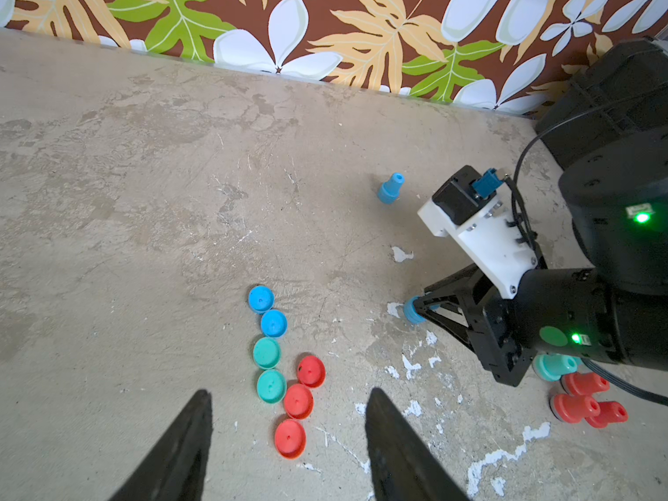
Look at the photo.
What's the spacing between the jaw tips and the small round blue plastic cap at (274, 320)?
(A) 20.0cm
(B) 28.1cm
A
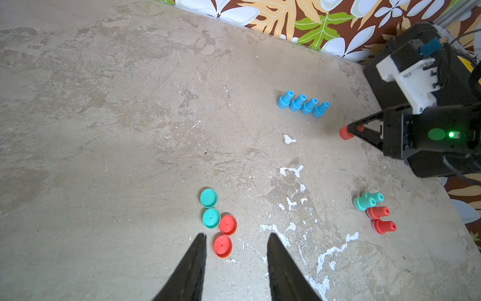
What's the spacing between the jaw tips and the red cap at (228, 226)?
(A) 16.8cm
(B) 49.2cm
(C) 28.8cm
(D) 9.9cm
A
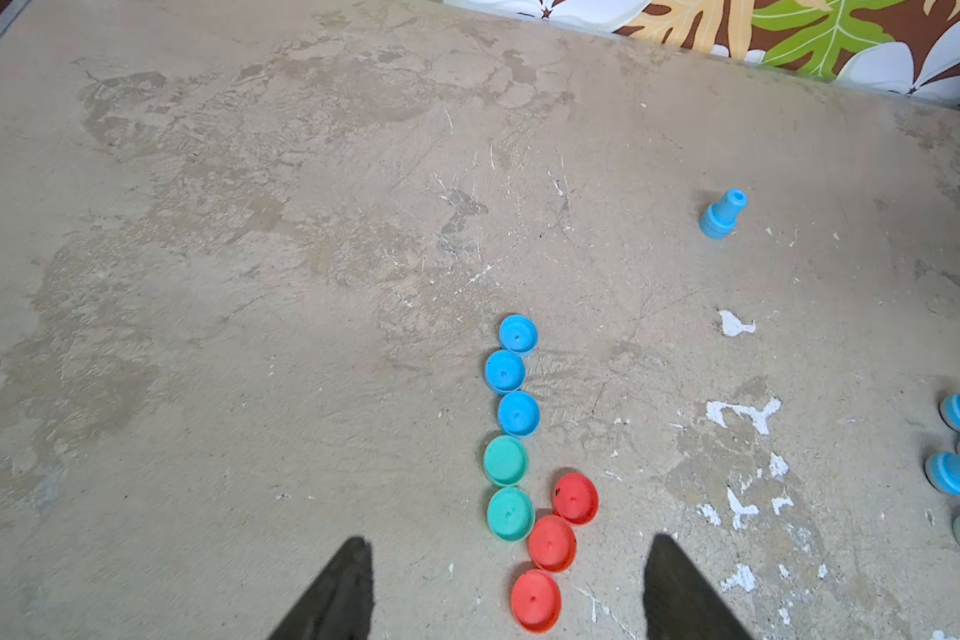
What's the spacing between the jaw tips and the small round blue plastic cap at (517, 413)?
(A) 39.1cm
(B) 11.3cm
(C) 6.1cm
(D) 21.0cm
D
